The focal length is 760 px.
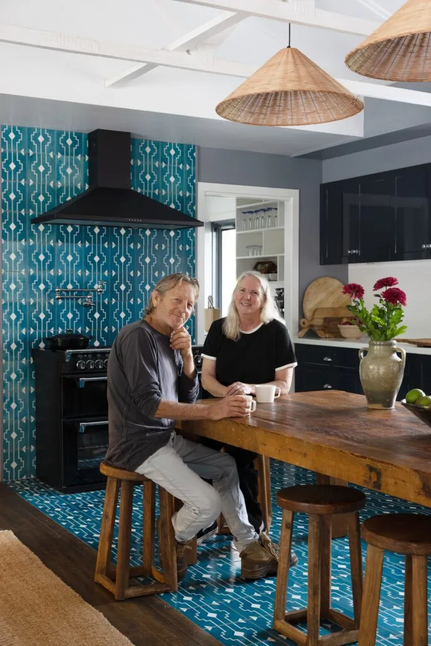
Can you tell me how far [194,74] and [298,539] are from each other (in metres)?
3.17

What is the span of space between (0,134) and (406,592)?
4.27 metres

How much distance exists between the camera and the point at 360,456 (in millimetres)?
2332

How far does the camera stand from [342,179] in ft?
22.1

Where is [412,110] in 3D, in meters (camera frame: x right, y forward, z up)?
(1.44, 5.59, 1.56)

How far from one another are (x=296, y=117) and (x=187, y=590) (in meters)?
2.07

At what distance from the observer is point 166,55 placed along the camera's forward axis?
13.0 ft

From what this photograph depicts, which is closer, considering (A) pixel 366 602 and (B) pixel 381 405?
(A) pixel 366 602

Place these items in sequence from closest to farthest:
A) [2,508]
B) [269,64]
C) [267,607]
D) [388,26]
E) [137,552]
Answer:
1. [388,26]
2. [269,64]
3. [267,607]
4. [137,552]
5. [2,508]

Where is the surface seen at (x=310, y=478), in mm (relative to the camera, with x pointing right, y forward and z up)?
(674, 5445, -1108)

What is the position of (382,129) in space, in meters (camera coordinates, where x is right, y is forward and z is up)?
(1.27, 5.85, 1.48)

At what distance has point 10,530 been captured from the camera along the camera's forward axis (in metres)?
4.25

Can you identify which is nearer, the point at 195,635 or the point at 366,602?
the point at 366,602

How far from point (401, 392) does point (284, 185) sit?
7.09ft

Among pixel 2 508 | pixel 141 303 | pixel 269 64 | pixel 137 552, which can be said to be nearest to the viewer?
pixel 269 64

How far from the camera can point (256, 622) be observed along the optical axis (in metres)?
3.06

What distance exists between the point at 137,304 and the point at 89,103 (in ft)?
5.62

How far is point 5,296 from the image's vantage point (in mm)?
5496

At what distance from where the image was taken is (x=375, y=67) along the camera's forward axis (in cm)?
238

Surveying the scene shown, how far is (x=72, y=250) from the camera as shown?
573 centimetres

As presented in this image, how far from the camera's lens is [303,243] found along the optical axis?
269 inches

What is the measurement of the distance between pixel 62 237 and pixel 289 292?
2167mm
